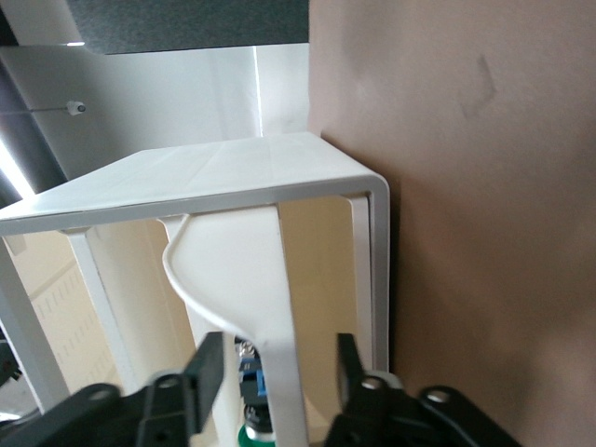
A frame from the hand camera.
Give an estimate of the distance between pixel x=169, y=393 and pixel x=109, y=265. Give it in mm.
Somewhere around 195 mm.

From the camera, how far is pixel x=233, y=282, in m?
0.159 m.

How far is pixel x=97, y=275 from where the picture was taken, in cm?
The camera is 25.9 cm from pixel x=97, y=275.

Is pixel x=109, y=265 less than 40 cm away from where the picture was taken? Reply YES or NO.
YES.

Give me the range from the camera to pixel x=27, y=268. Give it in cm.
About 27.4 cm.

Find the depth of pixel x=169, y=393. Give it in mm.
Looks like 110 mm.

